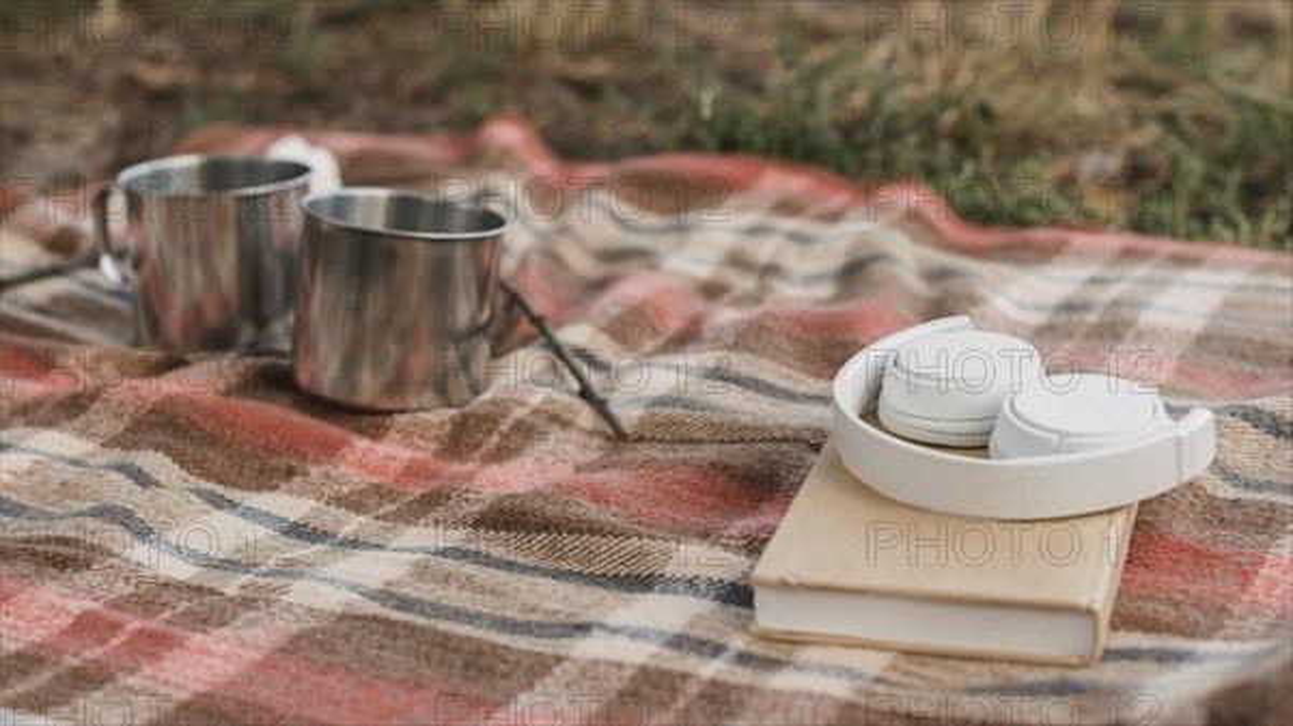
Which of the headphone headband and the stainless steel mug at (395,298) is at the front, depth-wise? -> the headphone headband
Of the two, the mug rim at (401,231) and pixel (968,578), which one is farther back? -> the mug rim at (401,231)
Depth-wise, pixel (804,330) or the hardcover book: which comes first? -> the hardcover book
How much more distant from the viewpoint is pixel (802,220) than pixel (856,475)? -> 20.8 inches
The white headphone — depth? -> 41.4 inches
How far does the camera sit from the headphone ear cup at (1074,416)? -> 41.3 inches
